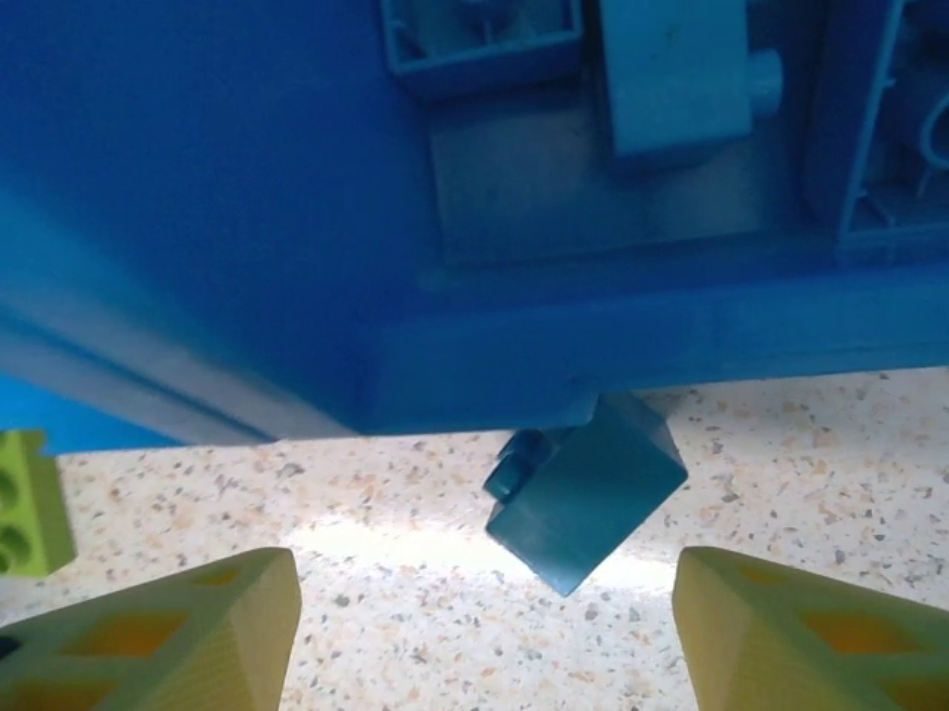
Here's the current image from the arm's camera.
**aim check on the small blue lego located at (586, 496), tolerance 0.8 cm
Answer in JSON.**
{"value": false}

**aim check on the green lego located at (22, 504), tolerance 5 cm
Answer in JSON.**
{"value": false}

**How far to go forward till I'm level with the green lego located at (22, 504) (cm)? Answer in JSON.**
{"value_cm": 5.0}

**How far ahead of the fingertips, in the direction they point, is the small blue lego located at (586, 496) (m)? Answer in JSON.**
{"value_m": 0.010}

